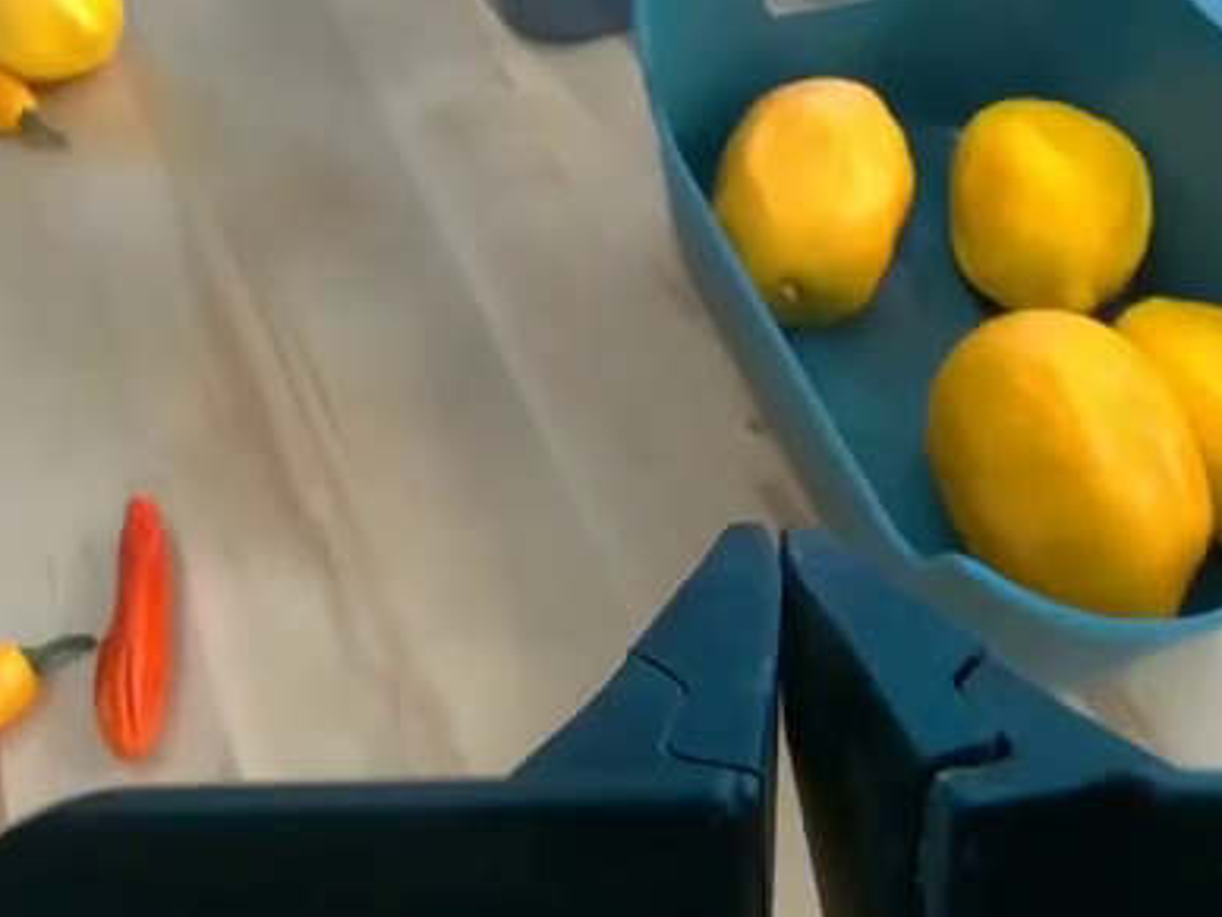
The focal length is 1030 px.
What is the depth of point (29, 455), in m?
0.253
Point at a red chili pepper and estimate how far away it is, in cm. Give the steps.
Pixel: (133, 660)
Edges: (124, 758), (152, 501)
Size in pixels = sqrt((152 - 124)^2 + (758 - 501)^2) = 259 px
Actual size ≈ 5.8 cm
Distance from the camera = focal length * actual size / size in pixels = 1030 * 5.8 / 259 = 23.1 cm
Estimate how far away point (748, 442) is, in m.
0.273
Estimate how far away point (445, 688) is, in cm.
23.0
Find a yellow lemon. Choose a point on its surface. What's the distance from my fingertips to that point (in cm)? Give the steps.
Where the fingertips would meet: pixel (797, 571), depth ≈ 10.9 cm
Yellow lemon: pixel (1066, 458), depth ≈ 21.5 cm
Ahead = object depth - fingertip depth = 21.5 - 10.9 = 10.6 cm
Right of the fingertips ≈ 6.7 cm
Down from the fingertips ≈ -0.5 cm
Distance = sqrt(ahead^2 + right^2 + down^2) = sqrt(10.6^2 + 6.7^2 + (-0.5)^2) = 12.5 cm
